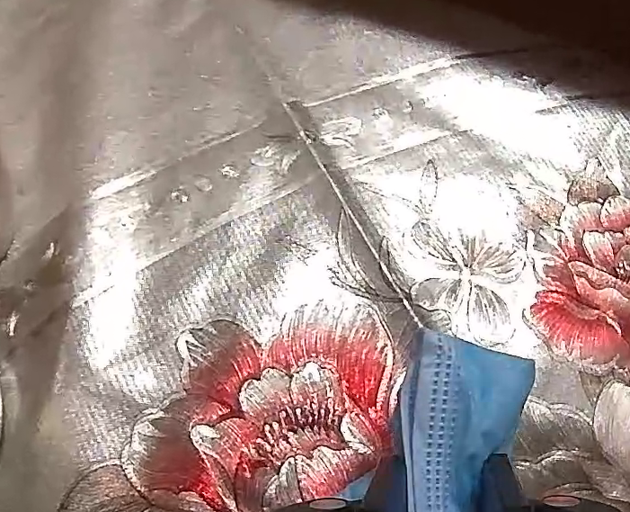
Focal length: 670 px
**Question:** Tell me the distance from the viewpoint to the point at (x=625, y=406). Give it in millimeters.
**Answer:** 204 mm from the camera.

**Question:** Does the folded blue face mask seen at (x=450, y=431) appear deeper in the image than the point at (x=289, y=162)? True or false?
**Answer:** False

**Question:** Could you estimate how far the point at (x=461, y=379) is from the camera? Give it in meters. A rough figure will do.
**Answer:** Somewhere near 0.15 m.

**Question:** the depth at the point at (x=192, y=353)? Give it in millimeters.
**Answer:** The depth is 208 mm.

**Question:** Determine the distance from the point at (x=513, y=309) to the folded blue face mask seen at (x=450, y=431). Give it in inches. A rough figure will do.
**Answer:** I'd say 4 in.

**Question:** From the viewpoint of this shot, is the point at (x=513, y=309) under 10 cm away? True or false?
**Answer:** False

